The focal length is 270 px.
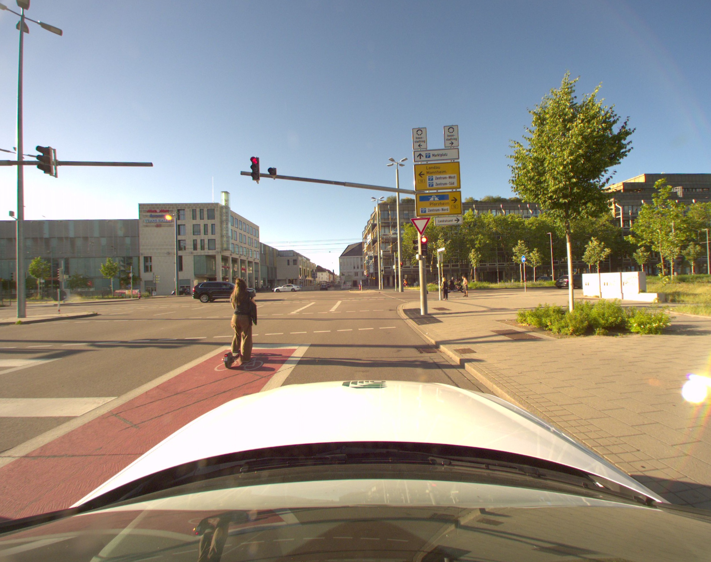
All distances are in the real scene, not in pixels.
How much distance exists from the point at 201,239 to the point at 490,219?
64.0 m

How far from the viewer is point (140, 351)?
19.6ft

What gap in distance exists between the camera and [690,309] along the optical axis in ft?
26.2

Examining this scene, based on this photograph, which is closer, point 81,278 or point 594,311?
point 594,311

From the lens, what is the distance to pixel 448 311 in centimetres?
1188

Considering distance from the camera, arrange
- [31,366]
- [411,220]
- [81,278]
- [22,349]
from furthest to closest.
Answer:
1. [81,278]
2. [411,220]
3. [22,349]
4. [31,366]

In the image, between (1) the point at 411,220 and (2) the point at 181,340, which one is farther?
(1) the point at 411,220

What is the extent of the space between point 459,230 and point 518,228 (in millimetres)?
13146

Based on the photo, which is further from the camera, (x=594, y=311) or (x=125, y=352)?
(x=594, y=311)

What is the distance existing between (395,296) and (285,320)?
46.0 feet

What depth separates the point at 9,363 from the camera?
515 centimetres

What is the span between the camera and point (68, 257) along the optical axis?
5910 cm

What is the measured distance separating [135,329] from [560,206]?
1356cm

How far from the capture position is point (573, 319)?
6314mm

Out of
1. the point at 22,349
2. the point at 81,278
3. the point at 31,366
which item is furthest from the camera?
the point at 81,278

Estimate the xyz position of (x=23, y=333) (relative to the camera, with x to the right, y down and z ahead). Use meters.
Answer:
(-10.96, 1.71, 8.64)

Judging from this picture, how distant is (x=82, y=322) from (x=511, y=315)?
55.2 feet

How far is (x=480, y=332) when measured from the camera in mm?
6991

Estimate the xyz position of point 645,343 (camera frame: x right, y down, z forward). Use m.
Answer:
(5.39, 1.21, 5.03)

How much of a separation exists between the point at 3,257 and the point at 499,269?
11431 centimetres

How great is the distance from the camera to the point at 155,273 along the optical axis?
60379 mm

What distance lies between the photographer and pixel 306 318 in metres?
10.9

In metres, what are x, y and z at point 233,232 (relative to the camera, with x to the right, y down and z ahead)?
(-33.16, -12.03, 69.21)
